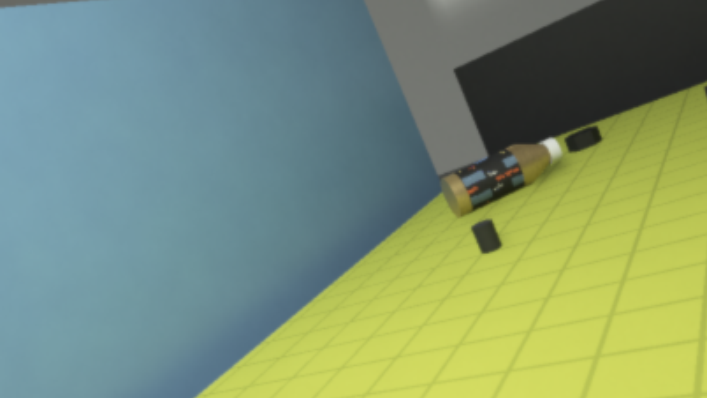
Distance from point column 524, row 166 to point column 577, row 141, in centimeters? Roughly 13.9 cm.
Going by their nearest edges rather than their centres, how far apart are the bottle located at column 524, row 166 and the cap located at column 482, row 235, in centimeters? Roughly 16.9 cm.
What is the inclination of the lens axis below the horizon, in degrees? Roughly 6 deg.
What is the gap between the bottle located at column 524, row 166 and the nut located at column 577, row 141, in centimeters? Roughly 7.1 cm.
